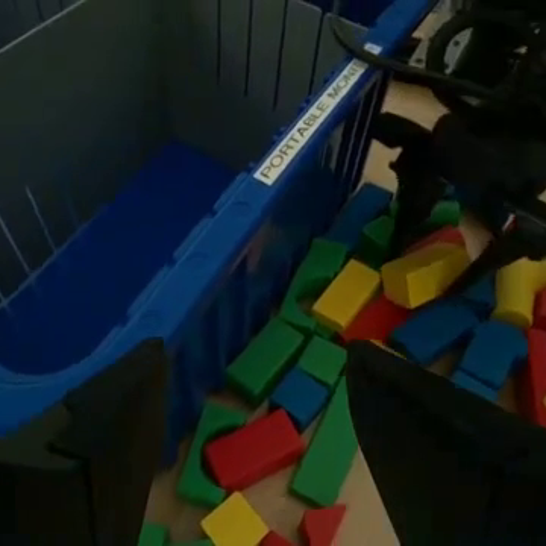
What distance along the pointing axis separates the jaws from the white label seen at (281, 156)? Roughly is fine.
14 centimeters.
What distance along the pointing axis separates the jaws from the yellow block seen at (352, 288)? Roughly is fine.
26 centimeters.
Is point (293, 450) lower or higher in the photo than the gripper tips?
Lower.
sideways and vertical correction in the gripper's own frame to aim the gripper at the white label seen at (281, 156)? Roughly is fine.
Right: 2 centimeters, then up: 3 centimeters.
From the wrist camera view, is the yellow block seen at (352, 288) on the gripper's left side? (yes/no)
No.
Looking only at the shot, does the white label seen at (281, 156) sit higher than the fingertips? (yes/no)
Yes.
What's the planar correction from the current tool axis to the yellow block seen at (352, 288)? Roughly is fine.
Right: 10 centimeters, then down: 9 centimeters.
